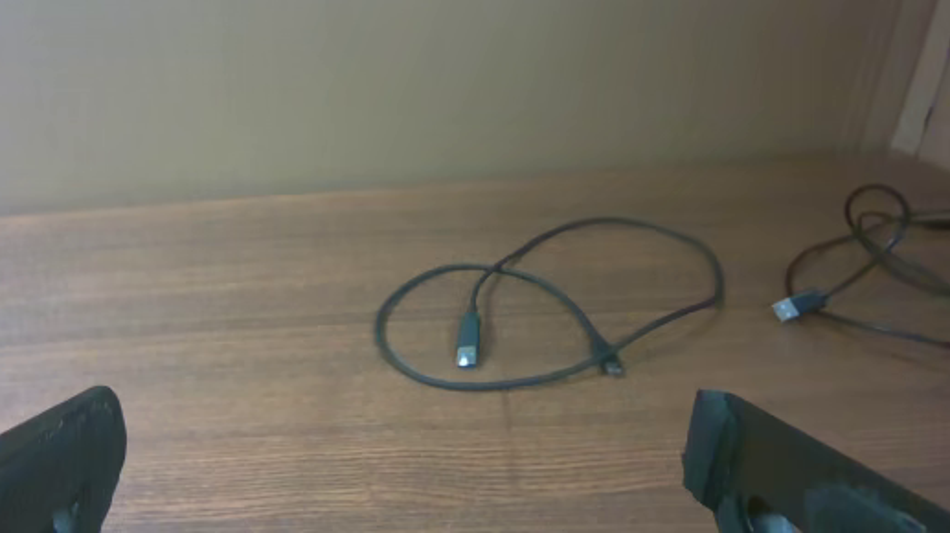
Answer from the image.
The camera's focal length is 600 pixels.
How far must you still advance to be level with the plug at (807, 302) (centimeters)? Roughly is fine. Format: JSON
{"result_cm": 26}

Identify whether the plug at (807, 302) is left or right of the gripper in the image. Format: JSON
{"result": "right"}

